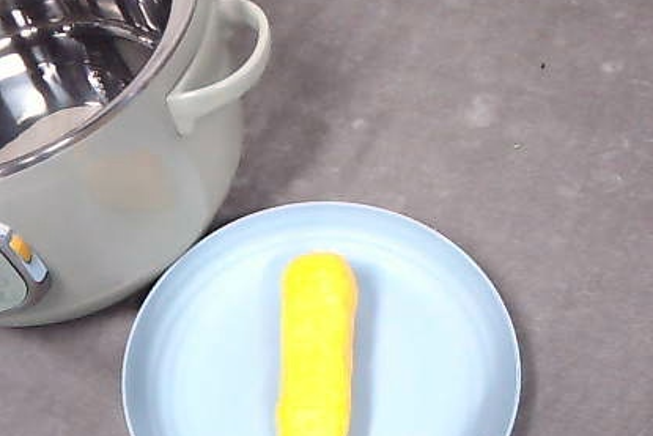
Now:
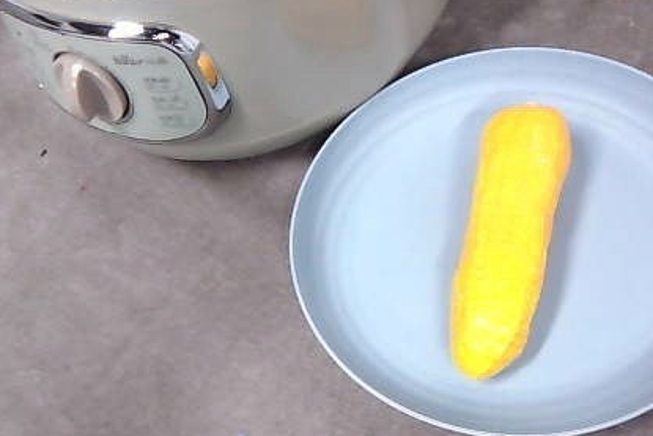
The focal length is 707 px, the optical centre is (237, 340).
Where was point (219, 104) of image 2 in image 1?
[38, 277]
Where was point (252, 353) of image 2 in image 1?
out of view
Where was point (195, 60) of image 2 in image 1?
[8, 243]
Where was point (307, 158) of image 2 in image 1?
[134, 311]
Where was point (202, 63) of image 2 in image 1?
[14, 245]
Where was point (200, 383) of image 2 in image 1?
out of view
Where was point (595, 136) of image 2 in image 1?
[377, 270]
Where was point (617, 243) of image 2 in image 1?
[409, 361]
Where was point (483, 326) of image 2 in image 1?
out of view
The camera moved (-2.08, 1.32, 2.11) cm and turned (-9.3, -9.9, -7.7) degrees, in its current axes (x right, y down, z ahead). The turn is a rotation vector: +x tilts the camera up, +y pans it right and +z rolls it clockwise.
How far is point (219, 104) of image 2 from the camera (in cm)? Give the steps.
Match in image 1: (38, 277)
Lens distortion: small
Corrected for the turn = (38, 277) rotated by (9.3, 9.9, 7.7) degrees = (179, 144)
Parallax in x = 179 - 219 = -40 px
Pixels from centre = 179 - 237 = -58 px
Depth = (focal length × move right - pixels from centre × move ahead) / parallax = (707 × (-2.08) - (-58) × 2.11) / (-40) = (-1470.56 - (-122.38)) / (-40) = -1348.18 / (-40) = 33.7 cm
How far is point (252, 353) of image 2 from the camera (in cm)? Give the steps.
Match in image 1: out of view, so can't triangulate
Depth ≈ 36.2 cm
